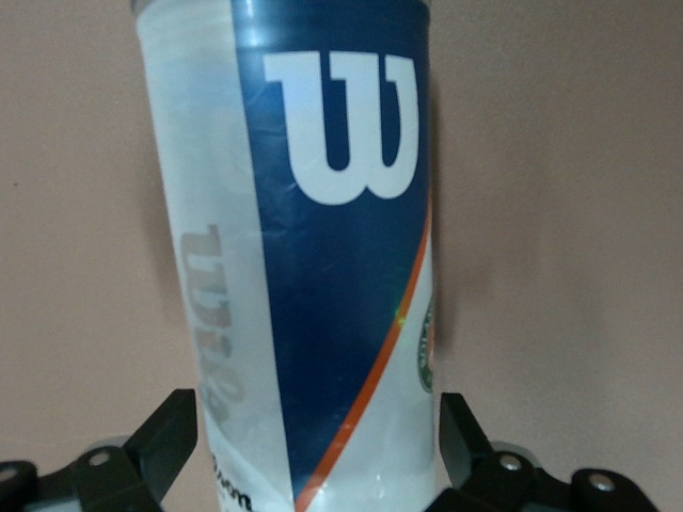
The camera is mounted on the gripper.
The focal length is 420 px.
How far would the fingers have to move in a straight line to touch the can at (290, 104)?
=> Roughly 4.8 in
